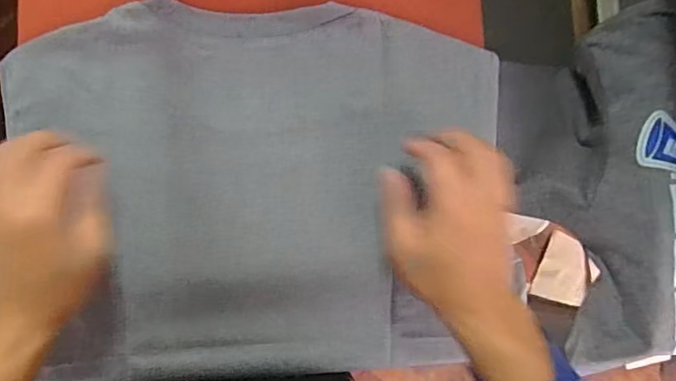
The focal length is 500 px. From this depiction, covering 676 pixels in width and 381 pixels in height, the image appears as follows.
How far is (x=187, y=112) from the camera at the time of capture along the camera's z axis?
0.390m

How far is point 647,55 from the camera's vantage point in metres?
0.517

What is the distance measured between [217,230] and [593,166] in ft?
1.284

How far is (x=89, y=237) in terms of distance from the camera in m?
0.319

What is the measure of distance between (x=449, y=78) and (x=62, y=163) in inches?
12.54

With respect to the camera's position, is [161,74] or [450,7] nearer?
[161,74]

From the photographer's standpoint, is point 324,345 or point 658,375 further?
point 658,375

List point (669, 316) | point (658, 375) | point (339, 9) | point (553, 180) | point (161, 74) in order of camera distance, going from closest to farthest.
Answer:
1. point (161, 74)
2. point (339, 9)
3. point (669, 316)
4. point (553, 180)
5. point (658, 375)

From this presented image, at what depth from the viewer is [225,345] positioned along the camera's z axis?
400 mm

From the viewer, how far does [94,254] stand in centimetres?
32.6

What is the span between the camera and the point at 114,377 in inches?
14.83

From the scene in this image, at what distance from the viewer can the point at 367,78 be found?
434mm

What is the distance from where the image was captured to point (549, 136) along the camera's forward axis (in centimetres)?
59.0

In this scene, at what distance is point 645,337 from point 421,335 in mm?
222

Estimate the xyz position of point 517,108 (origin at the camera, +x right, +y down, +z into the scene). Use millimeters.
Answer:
(192, -91, 592)

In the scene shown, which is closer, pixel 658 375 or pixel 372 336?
pixel 372 336

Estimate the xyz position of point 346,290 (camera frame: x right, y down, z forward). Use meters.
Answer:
(0.004, 0.083, 0.421)

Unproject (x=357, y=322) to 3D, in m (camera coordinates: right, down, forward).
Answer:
(0.013, 0.109, 0.424)

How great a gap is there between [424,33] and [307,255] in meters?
0.215

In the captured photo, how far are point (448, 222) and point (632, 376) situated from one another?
1487 mm

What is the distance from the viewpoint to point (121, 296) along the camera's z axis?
37.1 cm

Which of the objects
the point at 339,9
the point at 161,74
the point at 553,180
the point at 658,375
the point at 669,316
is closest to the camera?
the point at 161,74

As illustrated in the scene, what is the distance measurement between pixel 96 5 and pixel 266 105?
16.5 cm
